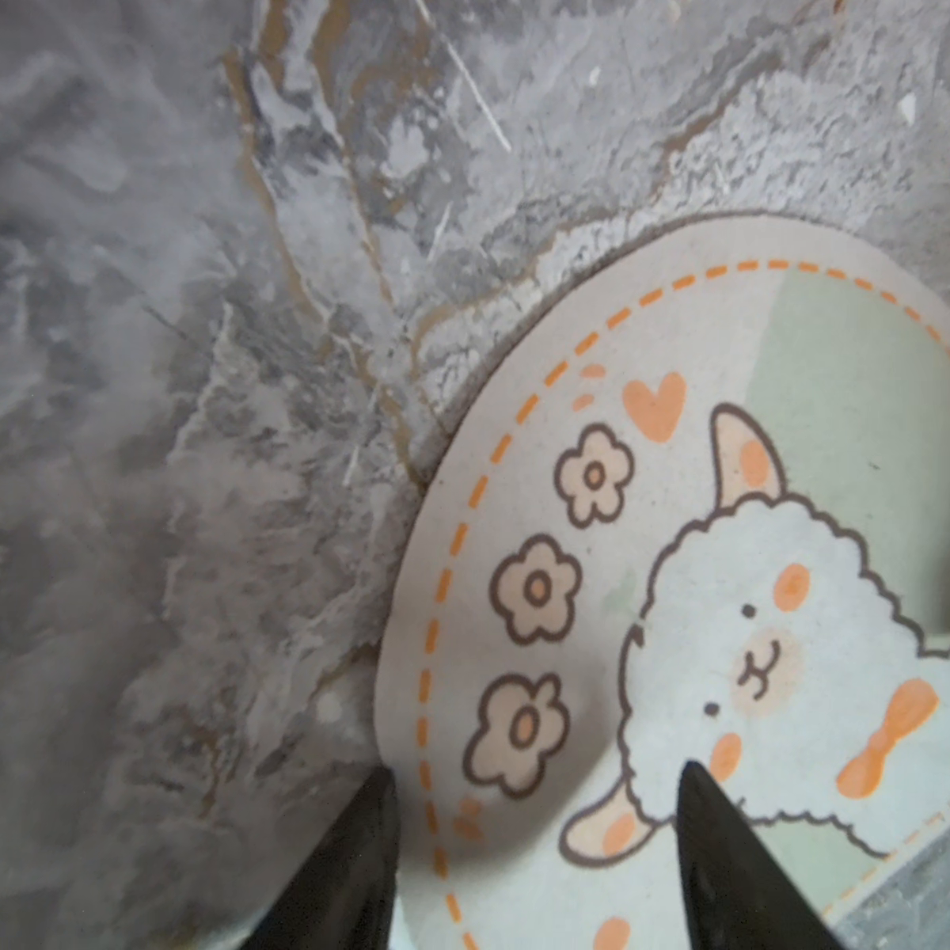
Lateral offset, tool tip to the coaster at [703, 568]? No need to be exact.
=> 4 cm to the right
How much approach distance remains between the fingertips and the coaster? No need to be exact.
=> 3 cm
